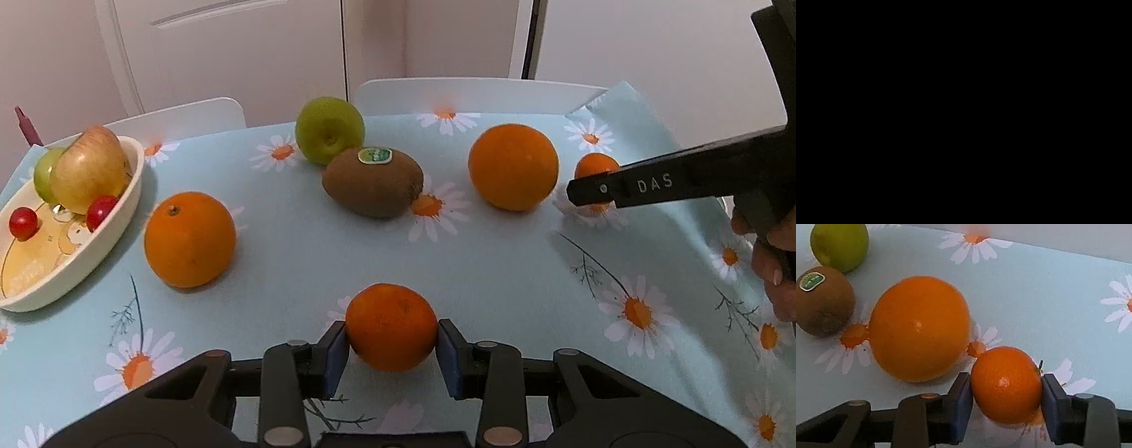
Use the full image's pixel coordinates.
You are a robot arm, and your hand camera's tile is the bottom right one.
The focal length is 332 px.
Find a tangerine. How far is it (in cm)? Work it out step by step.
Position in the image: (1006, 385)
Edge pixels: (1006, 346), (1006, 426)
Span in pixels = 426 - 346 = 80 px
True span ≈ 3.3 cm
Distance from the camera = focal length · true span / span in pixels = 332 · 3.3 / 80 = 13.7 cm
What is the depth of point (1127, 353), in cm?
19.1
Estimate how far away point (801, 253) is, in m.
0.295
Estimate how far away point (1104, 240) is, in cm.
24.0
